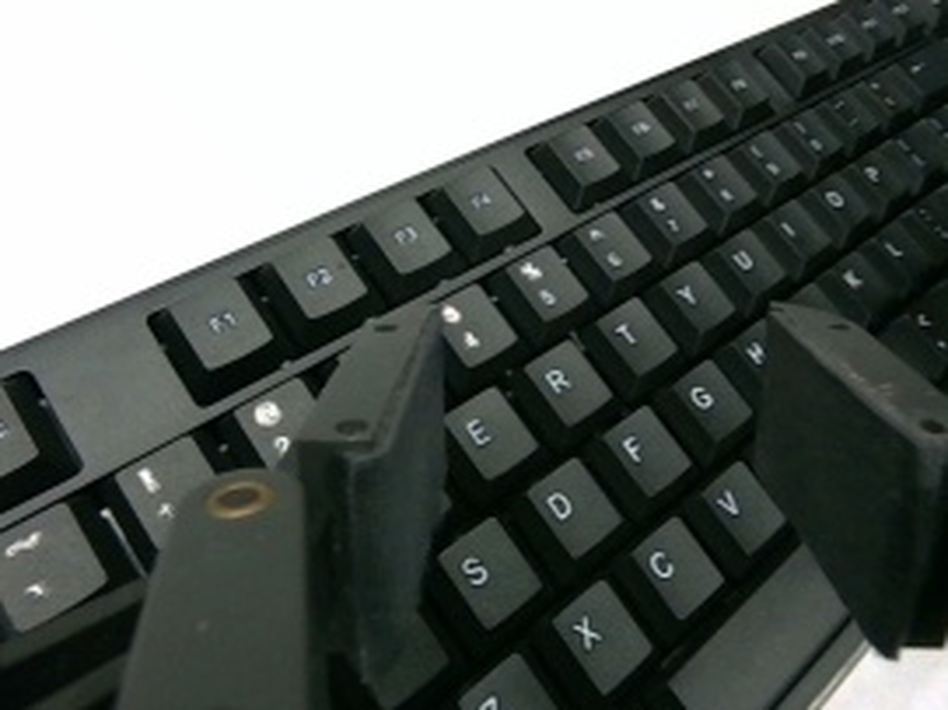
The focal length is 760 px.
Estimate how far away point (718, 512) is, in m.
0.142
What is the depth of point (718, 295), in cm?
16.5
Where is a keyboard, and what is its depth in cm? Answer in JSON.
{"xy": [802, 173], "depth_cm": 19.7}
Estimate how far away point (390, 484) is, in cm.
7.4
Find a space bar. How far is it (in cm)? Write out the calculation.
Pixel: (725, 690)
Edges: (722, 626), (785, 687)
Apparent span = √((785 - 722)² + (687 - 626)²) = 88 px
Actual span ≈ 1.5 cm
Depth = focal length · actual span / apparent span = 760 · 1.5 / 88 = 13.0 cm
